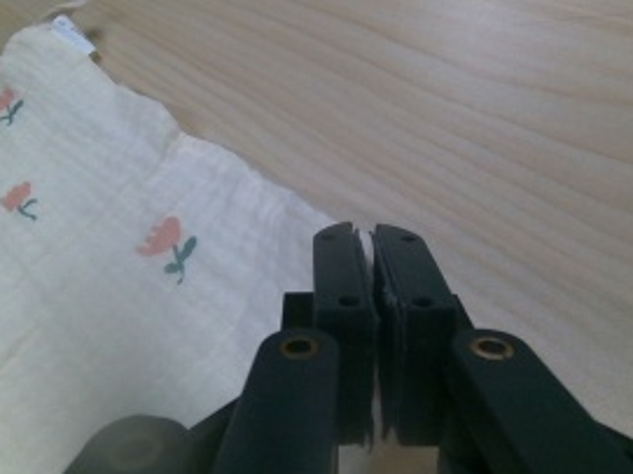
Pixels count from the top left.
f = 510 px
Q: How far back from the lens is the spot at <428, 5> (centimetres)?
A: 20.0 centimetres
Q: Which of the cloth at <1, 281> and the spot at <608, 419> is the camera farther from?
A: the cloth at <1, 281>
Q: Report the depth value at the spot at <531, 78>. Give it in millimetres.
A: 165 millimetres
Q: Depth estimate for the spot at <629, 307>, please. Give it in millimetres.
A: 119 millimetres
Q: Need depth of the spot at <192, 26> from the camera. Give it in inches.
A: 9.5 inches
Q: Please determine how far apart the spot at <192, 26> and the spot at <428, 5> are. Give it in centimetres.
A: 11.2 centimetres
